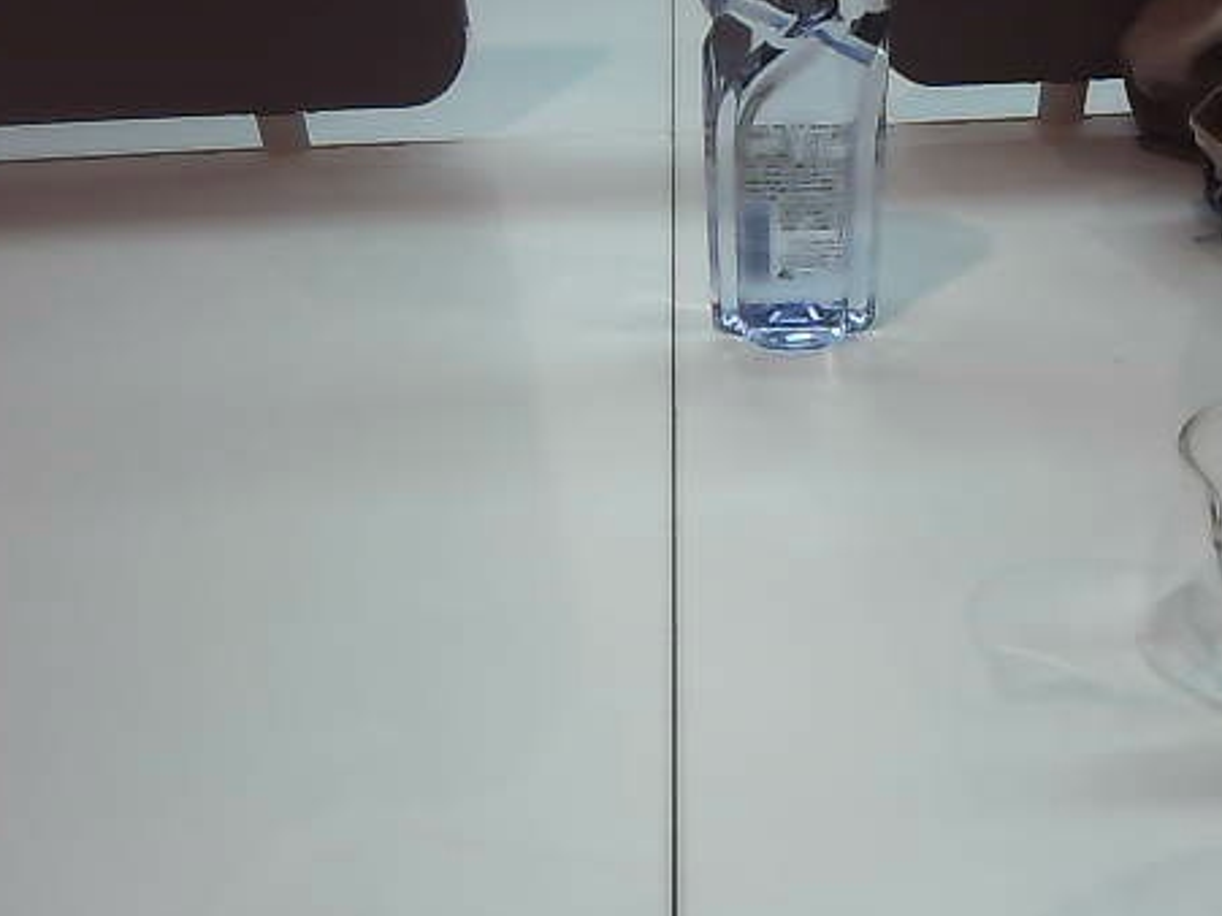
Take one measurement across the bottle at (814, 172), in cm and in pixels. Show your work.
Physical size ≈ 5.9 cm
Endpoints: (708, 172), (879, 172)
Apparent size = 879 - 708 = 171 px
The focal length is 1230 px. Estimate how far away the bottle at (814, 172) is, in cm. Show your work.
Depth = focal length * physical size / apparent size = 1230 * 5.9 / 171 = 42.4 cm
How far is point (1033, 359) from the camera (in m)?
0.437
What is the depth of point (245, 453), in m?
0.401
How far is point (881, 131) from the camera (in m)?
0.419
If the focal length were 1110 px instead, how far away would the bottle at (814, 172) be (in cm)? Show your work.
Depth = focal length * physical size / apparent size = 1110 * 5.9 / 171 = 38.3 cm
